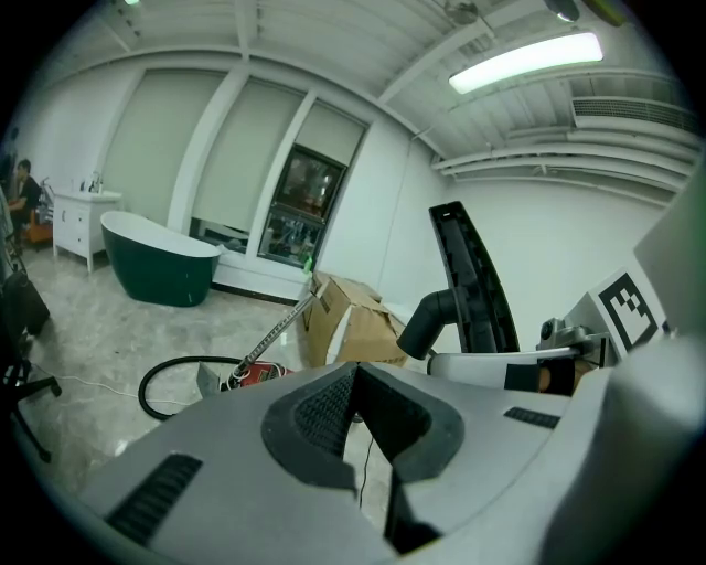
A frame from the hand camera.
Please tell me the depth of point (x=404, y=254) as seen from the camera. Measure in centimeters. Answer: Depth: 238.6 cm.
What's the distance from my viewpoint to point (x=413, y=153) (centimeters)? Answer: Approximately 196.4 cm.
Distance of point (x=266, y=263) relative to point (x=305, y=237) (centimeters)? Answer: About 59.1 cm.
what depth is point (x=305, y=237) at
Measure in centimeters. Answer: Point (x=305, y=237) sits about 210.1 cm away.
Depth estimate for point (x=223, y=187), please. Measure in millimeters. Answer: Somewhere near 1412 mm.
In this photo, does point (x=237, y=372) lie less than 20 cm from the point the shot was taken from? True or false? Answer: false
